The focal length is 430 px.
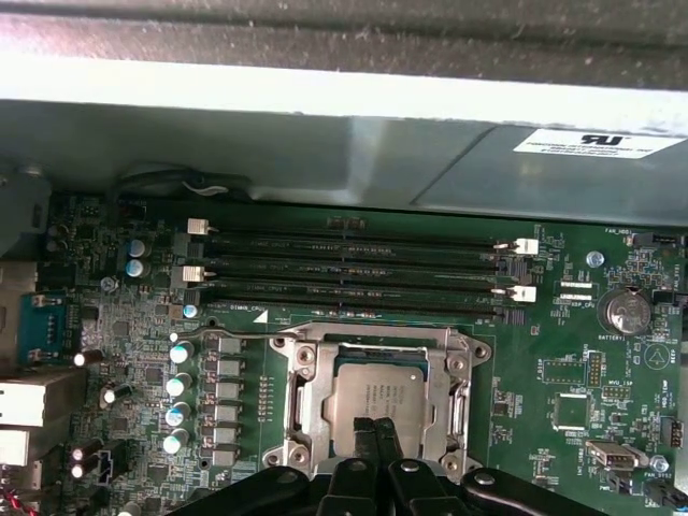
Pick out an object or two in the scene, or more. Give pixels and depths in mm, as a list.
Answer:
- lowered cpu cover (304,400): 191 mm

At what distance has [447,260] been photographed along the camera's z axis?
197 millimetres

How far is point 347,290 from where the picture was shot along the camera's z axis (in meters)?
0.197

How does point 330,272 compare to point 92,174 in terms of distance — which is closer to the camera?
point 92,174

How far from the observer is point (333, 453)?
19.1 centimetres

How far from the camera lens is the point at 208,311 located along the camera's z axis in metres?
0.199

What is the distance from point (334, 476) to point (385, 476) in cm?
1.4

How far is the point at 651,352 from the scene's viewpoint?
20.0 cm

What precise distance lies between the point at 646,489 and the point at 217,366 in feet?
0.687

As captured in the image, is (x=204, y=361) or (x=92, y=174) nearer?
(x=92, y=174)

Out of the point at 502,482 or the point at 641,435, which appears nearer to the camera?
the point at 502,482

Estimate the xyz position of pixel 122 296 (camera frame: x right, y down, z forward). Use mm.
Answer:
(-104, 15, 199)

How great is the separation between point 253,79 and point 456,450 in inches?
7.43

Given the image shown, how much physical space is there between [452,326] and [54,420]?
0.583 ft

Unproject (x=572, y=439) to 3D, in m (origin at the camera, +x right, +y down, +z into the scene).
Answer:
(0.109, 0.083, 0.199)

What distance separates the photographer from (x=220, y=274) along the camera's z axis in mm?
197

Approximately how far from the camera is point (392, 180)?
0.142 m

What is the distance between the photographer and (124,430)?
198 millimetres
